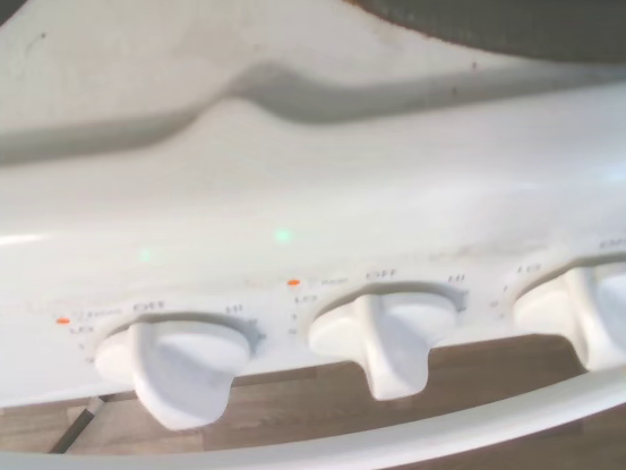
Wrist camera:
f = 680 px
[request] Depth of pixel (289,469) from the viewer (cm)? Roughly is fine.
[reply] 31
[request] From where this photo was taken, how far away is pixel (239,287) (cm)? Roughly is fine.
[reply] 20
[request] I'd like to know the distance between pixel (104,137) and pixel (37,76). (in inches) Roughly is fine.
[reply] 1
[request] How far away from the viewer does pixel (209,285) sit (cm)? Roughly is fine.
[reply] 20
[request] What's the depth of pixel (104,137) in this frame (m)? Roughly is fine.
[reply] 0.18
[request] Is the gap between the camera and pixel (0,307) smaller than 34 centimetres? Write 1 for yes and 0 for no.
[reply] 1
